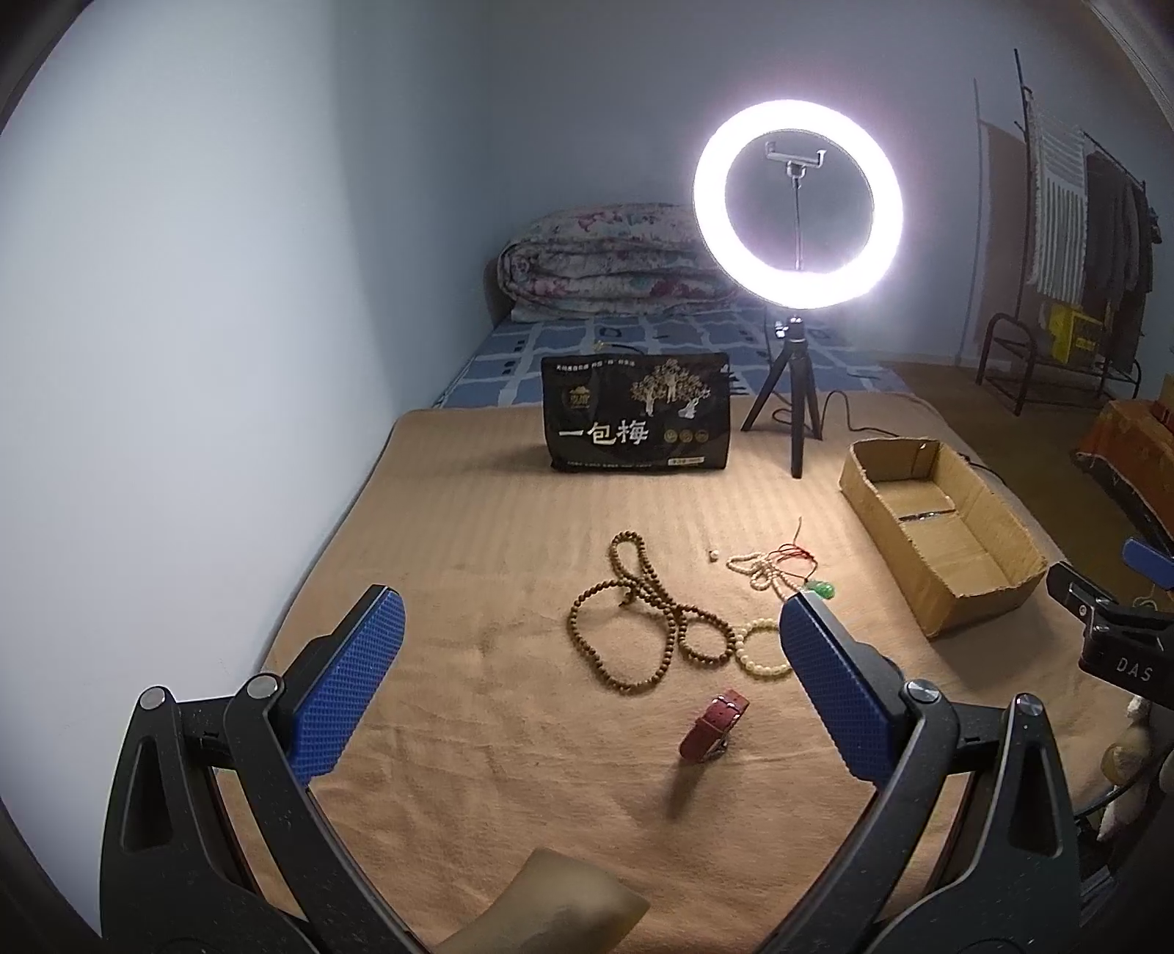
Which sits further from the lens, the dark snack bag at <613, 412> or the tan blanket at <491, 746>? The dark snack bag.
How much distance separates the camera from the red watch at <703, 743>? 24.8 cm.
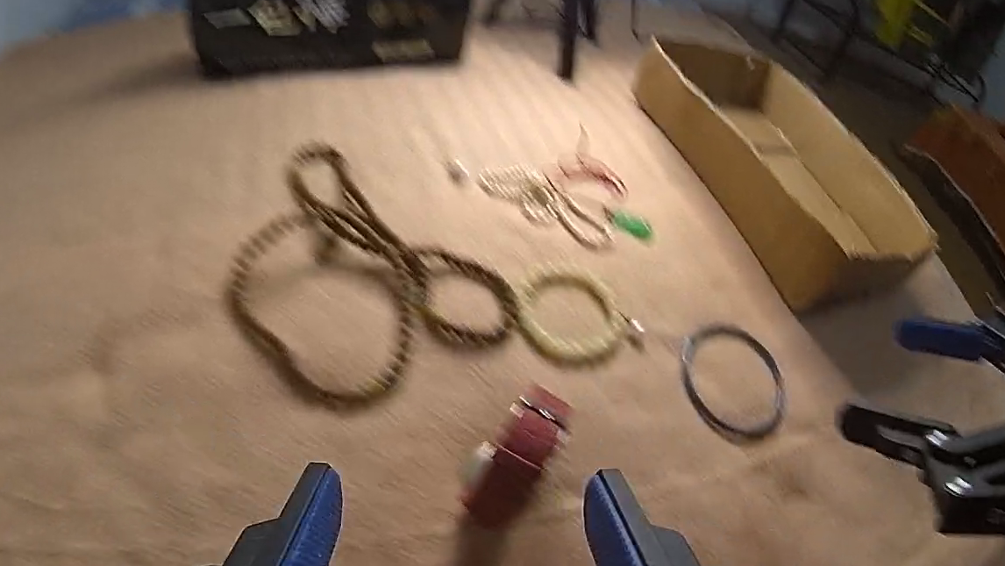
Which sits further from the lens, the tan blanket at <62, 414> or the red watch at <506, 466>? The tan blanket.
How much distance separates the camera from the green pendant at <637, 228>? 33.3 cm.
